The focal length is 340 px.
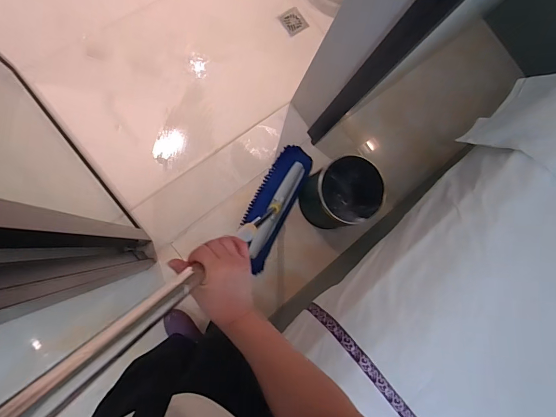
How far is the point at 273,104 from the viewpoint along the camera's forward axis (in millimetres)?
1294

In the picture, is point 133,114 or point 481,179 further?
point 133,114

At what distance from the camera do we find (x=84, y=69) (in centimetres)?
121.3

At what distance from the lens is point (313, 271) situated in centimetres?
129.0

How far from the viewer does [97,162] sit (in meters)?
1.19

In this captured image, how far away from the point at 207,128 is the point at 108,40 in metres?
0.48

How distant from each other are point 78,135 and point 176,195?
37.7cm

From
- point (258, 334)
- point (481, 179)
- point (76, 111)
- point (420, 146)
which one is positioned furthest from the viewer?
point (420, 146)

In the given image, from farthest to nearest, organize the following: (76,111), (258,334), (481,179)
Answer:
(76,111) → (481,179) → (258,334)

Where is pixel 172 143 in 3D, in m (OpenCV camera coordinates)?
(-0.383, -0.235, 1.244)

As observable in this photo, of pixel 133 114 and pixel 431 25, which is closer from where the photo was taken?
pixel 431 25

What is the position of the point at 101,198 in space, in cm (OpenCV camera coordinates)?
(-59.6, -3.4, 117.0)

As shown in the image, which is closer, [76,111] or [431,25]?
[431,25]

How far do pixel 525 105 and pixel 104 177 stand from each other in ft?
4.52

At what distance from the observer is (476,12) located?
50.27 inches

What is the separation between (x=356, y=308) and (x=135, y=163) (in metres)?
0.90

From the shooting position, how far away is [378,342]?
777 millimetres

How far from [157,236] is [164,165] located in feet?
0.84

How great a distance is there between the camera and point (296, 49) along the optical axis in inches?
52.88

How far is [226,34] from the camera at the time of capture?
1316 millimetres

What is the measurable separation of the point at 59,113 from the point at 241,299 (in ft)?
3.63

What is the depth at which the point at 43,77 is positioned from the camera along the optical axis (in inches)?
45.72

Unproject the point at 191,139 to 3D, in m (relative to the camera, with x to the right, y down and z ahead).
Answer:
(-0.316, -0.253, 1.257)
